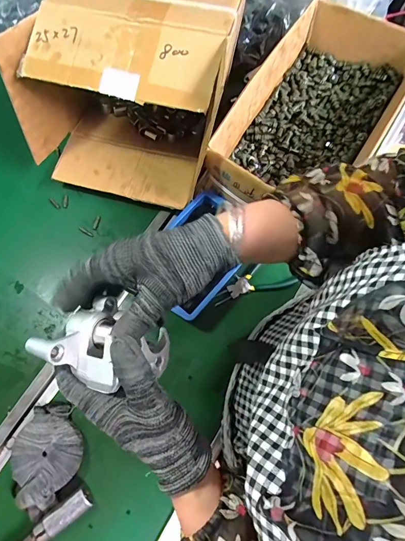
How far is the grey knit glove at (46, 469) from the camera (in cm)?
51.3
